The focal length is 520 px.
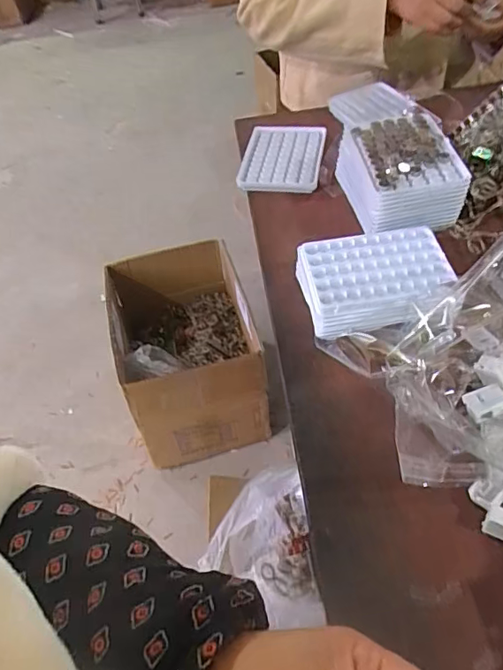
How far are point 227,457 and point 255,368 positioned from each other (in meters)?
0.298

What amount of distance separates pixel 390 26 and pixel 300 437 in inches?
26.91

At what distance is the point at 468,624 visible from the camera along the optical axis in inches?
12.16

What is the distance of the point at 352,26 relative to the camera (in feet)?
2.481

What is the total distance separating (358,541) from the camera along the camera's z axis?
346 mm

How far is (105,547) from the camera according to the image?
0.285 m

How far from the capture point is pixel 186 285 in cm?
133.0

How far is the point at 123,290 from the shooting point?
1.273 metres

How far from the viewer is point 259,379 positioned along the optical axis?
101.1 centimetres

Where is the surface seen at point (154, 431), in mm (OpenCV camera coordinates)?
(-198, 198, 1059)

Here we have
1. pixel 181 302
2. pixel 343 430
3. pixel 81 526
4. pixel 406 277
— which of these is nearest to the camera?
pixel 81 526

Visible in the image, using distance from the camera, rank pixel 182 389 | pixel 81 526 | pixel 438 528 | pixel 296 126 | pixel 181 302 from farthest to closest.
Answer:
pixel 181 302, pixel 182 389, pixel 296 126, pixel 438 528, pixel 81 526

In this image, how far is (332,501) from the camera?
365 millimetres

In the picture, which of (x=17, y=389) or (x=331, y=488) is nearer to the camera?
(x=331, y=488)

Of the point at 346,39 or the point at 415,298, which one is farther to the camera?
the point at 346,39

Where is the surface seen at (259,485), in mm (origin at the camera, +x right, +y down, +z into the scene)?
(12, 235, 808)

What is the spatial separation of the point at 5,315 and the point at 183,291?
1.908 feet

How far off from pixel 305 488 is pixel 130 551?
143 millimetres

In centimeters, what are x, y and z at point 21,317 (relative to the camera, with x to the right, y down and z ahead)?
(-67.3, -5.1, 152.1)

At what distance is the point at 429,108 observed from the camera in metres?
0.635

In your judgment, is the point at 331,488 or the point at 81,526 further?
the point at 331,488

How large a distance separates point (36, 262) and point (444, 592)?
159.4cm

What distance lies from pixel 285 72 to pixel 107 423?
0.862m
